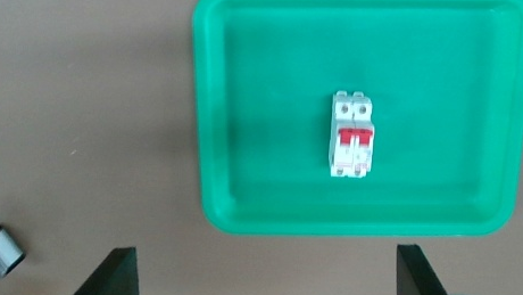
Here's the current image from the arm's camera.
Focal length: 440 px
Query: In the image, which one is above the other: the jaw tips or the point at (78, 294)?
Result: the jaw tips
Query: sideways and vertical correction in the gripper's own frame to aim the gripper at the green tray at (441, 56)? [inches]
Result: 6.4 inches to the right, 2.5 inches up
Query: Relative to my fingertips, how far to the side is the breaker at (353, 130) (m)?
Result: 0.065 metres to the right
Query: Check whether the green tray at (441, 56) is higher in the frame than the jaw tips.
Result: yes
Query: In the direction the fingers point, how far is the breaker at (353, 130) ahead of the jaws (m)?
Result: 0.241 metres
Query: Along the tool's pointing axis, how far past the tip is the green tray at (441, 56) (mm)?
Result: 297 millimetres
